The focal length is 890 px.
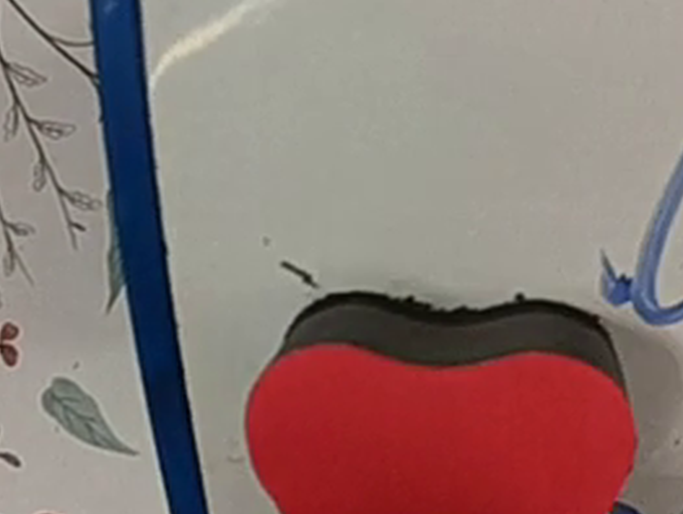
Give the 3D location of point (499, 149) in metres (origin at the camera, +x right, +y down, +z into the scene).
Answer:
(0.016, -0.011, 0.087)

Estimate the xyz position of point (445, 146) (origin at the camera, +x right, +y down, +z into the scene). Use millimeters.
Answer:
(10, -11, 88)

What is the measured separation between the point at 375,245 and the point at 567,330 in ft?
0.073

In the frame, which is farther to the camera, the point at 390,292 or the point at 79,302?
the point at 79,302

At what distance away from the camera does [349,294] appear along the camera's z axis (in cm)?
9.7

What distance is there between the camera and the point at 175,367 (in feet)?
0.354

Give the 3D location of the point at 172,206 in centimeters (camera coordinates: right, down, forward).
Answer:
(-1.9, -0.5, 9.6)

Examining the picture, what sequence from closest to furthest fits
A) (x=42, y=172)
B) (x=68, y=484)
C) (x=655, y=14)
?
1. (x=655, y=14)
2. (x=68, y=484)
3. (x=42, y=172)

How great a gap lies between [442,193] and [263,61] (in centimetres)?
2.3

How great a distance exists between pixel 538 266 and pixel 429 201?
0.014m

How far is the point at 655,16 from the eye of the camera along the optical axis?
78mm

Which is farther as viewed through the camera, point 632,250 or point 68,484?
point 68,484

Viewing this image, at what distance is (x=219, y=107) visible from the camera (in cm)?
9.0

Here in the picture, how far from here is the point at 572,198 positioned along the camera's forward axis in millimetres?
89

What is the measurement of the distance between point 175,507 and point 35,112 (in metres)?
0.176

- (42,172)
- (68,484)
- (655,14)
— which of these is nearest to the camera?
(655,14)

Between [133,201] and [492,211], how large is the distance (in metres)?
0.039

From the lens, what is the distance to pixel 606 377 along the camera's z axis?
0.081 metres

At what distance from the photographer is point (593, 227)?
0.090 metres

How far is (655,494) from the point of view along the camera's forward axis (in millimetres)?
108

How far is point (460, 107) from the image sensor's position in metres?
0.086

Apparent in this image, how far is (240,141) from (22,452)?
178 mm

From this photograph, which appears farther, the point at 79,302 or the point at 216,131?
the point at 79,302
